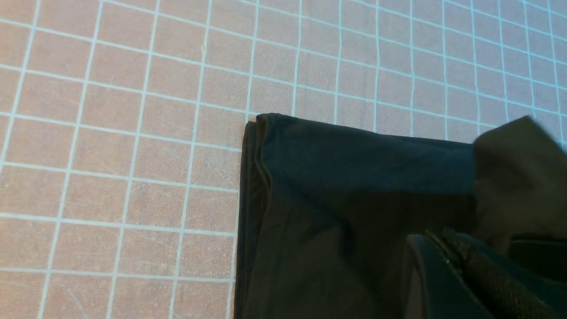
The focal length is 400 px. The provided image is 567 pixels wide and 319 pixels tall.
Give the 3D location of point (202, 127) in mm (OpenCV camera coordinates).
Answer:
(-77, -35, 372)

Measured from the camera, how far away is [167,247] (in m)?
0.340

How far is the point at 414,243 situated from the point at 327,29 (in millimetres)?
375

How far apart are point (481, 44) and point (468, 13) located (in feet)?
0.141

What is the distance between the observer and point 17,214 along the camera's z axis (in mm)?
308

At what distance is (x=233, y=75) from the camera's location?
39.3 centimetres

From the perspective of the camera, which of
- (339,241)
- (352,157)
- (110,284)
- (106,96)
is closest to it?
(110,284)

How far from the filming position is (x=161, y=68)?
14.57 inches

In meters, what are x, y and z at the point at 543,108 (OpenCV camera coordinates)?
(0.344, -0.074, 0.536)

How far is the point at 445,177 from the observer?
0.443m

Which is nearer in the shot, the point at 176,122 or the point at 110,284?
the point at 110,284

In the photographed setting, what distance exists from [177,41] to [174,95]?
54 millimetres

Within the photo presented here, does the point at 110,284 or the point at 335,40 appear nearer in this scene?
the point at 110,284

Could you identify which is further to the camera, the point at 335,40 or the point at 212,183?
the point at 335,40

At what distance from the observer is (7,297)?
29.6cm

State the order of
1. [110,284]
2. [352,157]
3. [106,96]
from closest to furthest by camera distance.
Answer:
[110,284], [106,96], [352,157]

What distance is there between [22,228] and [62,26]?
173 mm

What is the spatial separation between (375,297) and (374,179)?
11.7 centimetres

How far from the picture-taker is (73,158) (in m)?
0.330

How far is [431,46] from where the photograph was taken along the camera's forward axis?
48.9 cm

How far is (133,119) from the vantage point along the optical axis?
352mm

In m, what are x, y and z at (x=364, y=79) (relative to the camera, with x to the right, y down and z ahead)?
(0.089, -0.095, 0.446)

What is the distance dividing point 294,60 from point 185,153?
0.502 ft
